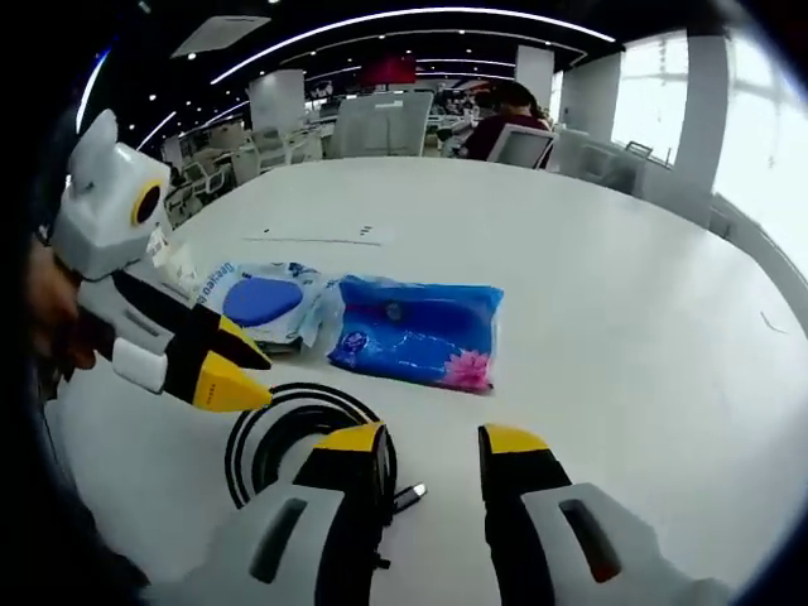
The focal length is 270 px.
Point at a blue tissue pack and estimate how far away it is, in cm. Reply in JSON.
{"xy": [417, 333], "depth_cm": 21.7}
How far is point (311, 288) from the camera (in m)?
0.274
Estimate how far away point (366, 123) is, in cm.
87.1
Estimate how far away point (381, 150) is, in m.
0.902
